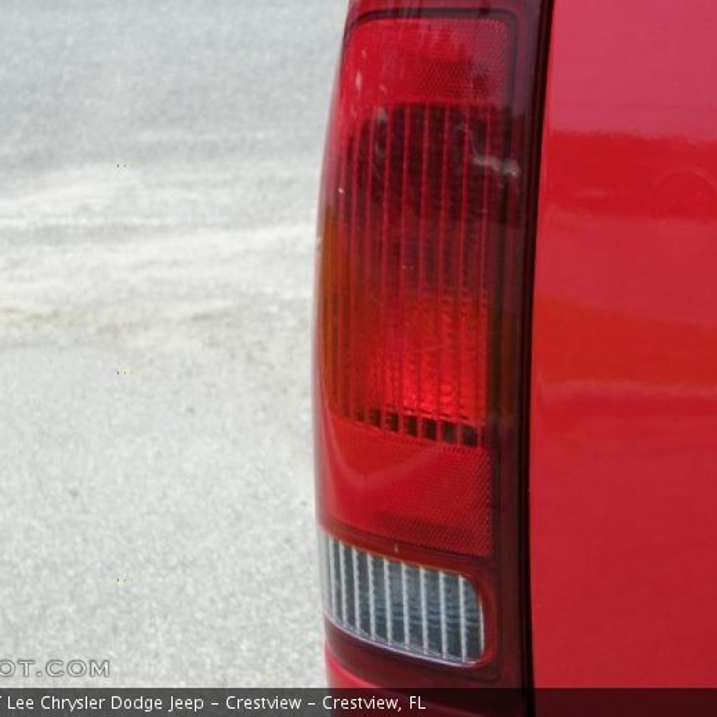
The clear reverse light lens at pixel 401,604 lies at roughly 145.8 cm from the camera.
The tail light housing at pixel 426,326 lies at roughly 139.4 cm from the camera.
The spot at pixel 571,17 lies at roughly 131.6 cm from the camera.
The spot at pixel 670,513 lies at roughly 133.6 cm from the camera.
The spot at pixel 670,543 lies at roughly 134.3 cm from the camera.
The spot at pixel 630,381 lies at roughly 132.2 cm from the camera.
